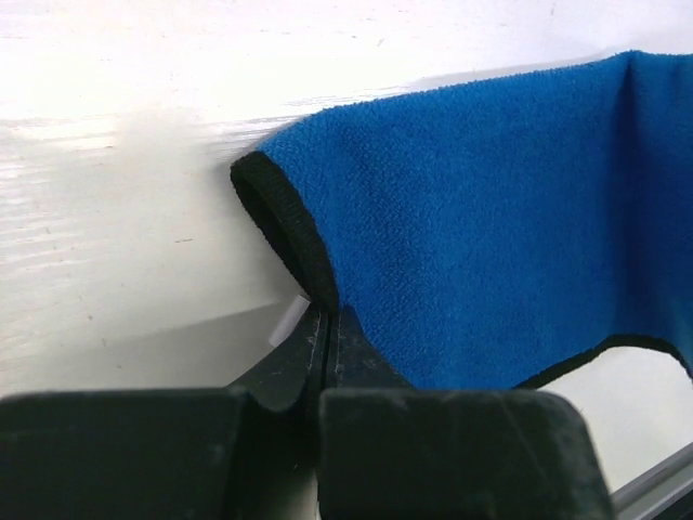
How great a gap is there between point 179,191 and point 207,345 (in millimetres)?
50

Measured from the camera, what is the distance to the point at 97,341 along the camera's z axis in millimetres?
125

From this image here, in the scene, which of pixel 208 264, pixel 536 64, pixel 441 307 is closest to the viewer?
pixel 208 264

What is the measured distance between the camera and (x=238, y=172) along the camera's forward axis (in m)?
0.128

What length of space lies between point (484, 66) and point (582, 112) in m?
0.048

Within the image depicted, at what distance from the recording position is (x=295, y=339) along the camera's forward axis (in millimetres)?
106

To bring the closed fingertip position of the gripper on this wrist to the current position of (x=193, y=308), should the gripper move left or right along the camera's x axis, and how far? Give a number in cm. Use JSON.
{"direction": "left", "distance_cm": 4.4}

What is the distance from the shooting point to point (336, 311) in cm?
13.2

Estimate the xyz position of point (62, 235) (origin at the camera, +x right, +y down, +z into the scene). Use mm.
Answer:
(-79, -8, 116)

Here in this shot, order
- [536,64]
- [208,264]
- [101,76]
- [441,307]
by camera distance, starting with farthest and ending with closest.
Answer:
[536,64], [441,307], [208,264], [101,76]

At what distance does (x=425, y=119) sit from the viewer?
0.144 m

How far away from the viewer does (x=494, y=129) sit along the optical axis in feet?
0.518

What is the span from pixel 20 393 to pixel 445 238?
143 mm

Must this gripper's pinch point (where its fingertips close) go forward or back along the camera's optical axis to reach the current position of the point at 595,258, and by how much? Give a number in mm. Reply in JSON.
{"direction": "forward", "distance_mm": 48}

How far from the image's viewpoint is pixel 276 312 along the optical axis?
0.148 meters

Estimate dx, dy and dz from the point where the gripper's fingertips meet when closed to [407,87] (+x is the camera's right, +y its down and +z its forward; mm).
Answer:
(27, -81, 4)

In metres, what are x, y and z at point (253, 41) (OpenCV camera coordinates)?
(-0.029, -0.068, 0.127)

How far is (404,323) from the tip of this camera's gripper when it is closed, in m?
0.026

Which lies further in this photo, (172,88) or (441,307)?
(441,307)

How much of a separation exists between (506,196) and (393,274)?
60 mm

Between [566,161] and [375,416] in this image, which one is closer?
[375,416]

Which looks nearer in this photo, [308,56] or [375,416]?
[375,416]

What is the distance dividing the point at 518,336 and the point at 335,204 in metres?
0.105

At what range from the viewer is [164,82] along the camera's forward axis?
0.119 m

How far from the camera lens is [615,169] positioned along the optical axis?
190 millimetres

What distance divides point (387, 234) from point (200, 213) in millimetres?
60

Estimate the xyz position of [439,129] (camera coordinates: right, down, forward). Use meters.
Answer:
(0.031, -0.047, 0.147)
